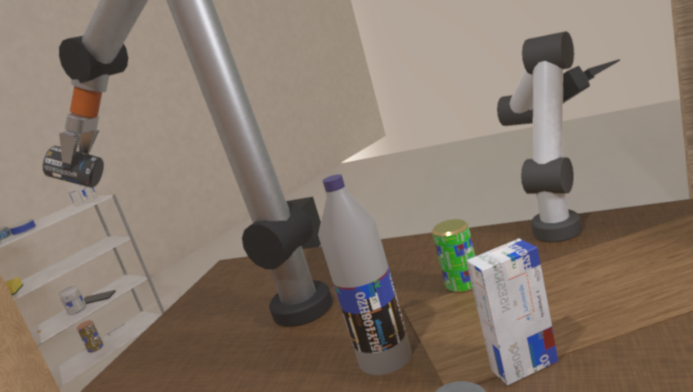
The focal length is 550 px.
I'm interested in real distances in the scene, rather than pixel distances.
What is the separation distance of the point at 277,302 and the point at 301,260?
10.8 centimetres

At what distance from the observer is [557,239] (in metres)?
1.088

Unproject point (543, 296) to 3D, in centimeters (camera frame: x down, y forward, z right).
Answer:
(13.3, 73.2, 26.1)

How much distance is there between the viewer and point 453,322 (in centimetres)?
92.4

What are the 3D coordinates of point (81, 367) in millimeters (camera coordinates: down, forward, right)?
(684, 2200, -1059)

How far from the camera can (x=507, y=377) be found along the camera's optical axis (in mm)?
743

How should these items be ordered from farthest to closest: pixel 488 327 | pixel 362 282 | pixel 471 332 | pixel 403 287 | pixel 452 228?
pixel 403 287, pixel 452 228, pixel 471 332, pixel 362 282, pixel 488 327

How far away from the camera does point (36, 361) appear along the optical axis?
1889 millimetres

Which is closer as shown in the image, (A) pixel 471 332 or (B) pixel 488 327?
(B) pixel 488 327

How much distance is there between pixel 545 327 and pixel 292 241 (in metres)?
0.474

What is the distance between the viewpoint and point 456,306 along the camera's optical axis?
96.7 cm

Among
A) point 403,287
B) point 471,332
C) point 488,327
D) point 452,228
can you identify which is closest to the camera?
point 488,327

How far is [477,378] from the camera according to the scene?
0.776 meters

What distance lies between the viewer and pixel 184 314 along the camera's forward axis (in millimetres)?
1251

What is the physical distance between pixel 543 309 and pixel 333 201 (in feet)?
1.055

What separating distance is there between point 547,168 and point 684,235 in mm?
260

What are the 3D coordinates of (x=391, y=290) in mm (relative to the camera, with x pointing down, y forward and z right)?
(142, 830, 67)

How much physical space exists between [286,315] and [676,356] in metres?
0.640

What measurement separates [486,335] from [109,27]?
0.902 metres

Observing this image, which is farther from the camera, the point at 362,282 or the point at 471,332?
the point at 471,332

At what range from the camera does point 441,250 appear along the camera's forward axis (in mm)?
988

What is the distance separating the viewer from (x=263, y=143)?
39.75 inches
